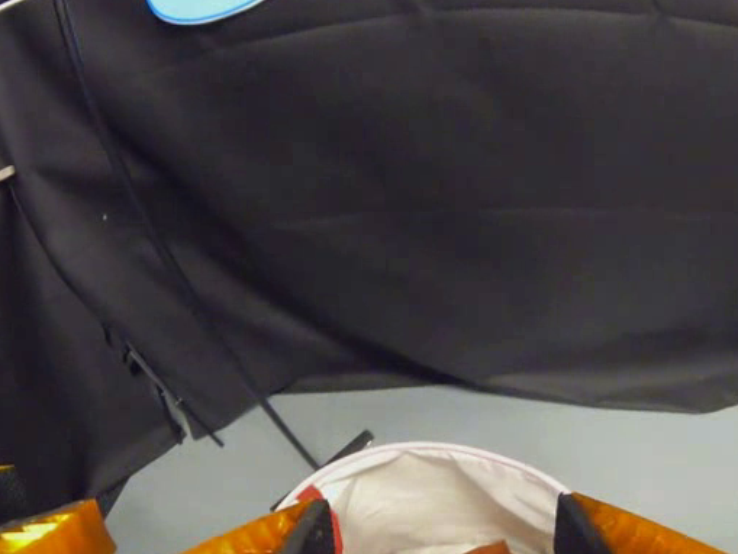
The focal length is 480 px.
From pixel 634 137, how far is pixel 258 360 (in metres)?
0.95

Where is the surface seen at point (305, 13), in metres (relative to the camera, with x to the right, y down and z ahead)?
(-0.099, -0.398, 0.526)

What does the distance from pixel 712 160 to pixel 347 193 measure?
21.71 inches

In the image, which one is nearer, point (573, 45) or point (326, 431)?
point (573, 45)

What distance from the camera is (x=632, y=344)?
794mm

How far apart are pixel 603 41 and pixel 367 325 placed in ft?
2.24

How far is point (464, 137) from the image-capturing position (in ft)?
1.95

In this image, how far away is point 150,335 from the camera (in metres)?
1.06

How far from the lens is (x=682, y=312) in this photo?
2.316 ft

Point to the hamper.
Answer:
(416,489)

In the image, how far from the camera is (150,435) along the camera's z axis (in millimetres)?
1272

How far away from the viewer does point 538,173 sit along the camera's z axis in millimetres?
604

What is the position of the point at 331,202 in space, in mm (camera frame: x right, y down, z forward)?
(-60, -131, 710)

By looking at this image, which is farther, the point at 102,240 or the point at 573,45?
the point at 102,240

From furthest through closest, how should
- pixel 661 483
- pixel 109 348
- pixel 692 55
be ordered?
1. pixel 109 348
2. pixel 661 483
3. pixel 692 55

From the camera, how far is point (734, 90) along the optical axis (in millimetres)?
436

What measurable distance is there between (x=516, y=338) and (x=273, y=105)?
62.9cm

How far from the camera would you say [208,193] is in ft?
2.47
